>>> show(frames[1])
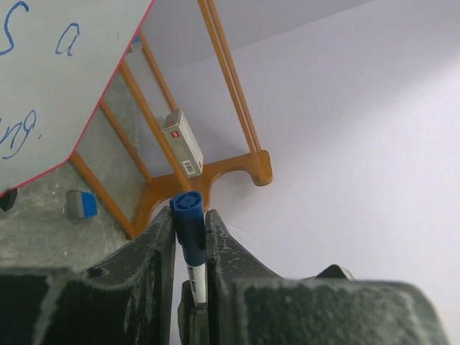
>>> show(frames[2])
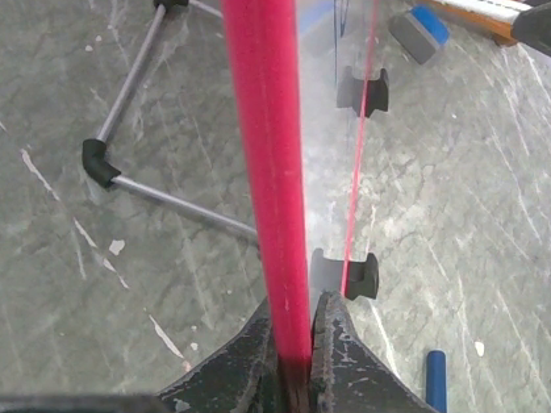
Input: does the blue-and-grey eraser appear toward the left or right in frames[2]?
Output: right
